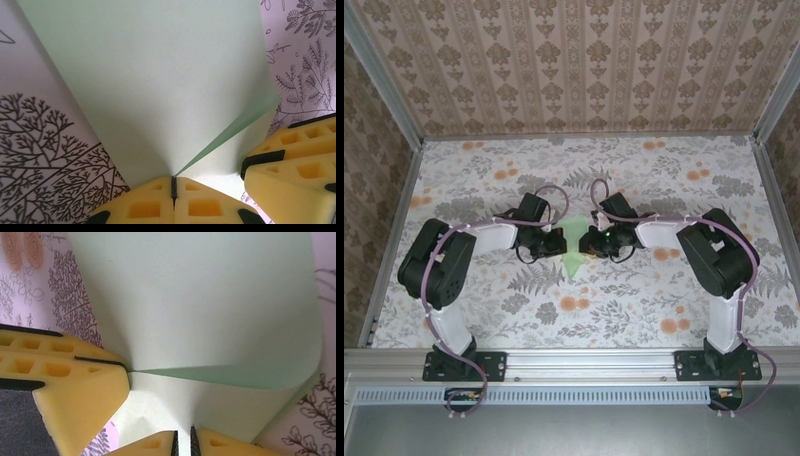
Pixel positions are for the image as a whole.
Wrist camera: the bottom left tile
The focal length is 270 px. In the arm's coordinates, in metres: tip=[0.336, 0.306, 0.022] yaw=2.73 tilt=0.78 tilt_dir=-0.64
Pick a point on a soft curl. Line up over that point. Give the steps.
Soft curl: pixel (193, 272)
Going straight down, the gripper lands at: (199, 432)
Gap right in the image ≈ -0.001 m
Gap up in the image ≈ 0.057 m
Image right, in the arm's axes = (cos(yaw), sin(yaw)) = (cos(2.73), sin(2.73)) = (-0.916, 0.400)
Image up, in the arm's axes = (-sin(yaw), cos(yaw)) = (-0.400, -0.916)
Move = gap right × image right + gap up × image up = -0.001 × (-0.916, 0.400) + 0.057 × (-0.400, -0.916) = (-0.022, -0.053) m
New position = tip + move = (0.336, 0.306) + (-0.022, -0.053) = (0.314, 0.253) m
Length of the move = √((-0.022)² + (-0.053)²) = 0.057 m
Already lined up (within 0.02 m)? 0.057 ≥ 0.02, so no
